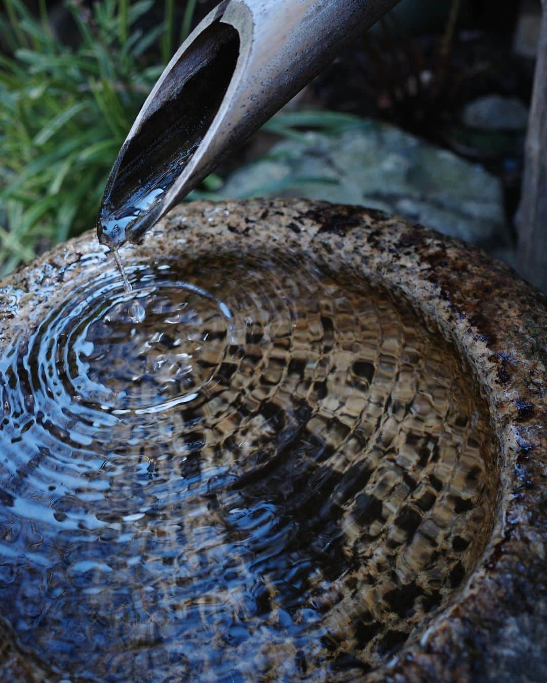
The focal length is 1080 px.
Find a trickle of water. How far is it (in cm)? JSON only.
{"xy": [134, 304], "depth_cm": 69.0}
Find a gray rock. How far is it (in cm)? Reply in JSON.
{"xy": [381, 179], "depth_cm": 120.8}
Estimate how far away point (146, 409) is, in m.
0.643
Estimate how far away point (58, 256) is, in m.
0.717
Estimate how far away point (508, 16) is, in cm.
162.0
